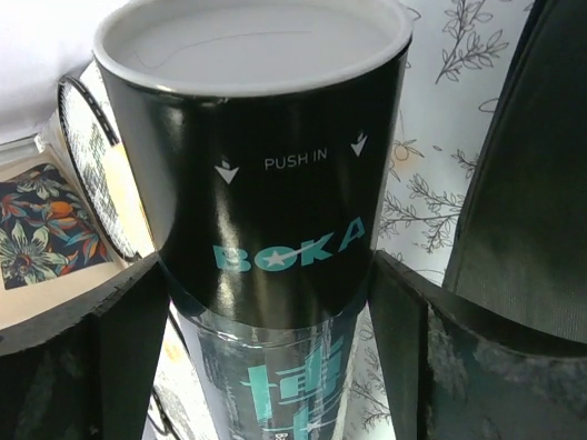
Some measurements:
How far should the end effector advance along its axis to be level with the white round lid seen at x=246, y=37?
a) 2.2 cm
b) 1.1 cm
b)
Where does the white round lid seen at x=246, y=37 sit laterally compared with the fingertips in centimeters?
Left 0.4 cm
